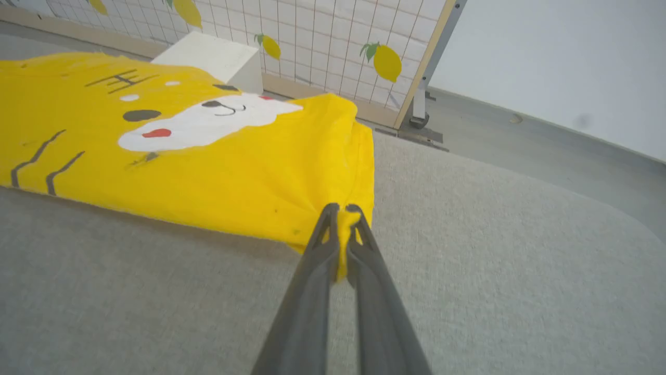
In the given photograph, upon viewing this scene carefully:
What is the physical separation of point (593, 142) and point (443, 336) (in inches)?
45.39

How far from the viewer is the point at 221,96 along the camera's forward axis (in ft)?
0.819

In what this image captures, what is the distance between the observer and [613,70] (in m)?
0.706

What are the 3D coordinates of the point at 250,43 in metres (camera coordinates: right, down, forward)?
(-0.246, -0.425, 0.754)

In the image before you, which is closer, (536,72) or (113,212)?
(113,212)

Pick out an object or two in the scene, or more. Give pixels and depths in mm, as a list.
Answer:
- lemon-printed lattice screen (333, 41): 687 mm
- white box (214, 58): 709 mm

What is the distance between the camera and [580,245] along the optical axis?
0.250 metres

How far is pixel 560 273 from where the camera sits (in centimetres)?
22.4

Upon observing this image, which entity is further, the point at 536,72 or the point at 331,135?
the point at 536,72

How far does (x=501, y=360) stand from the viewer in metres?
0.173

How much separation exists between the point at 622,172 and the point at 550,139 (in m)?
0.272

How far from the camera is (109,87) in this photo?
0.789 feet

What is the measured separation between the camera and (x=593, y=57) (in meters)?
0.698

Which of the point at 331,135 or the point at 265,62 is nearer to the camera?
the point at 331,135

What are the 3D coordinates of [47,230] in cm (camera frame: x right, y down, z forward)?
(-20.7, 3.1, 17.6)

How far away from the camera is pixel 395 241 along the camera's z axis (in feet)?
0.705

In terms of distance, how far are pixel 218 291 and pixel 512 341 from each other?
211 millimetres

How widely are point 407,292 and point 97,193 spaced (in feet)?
0.756
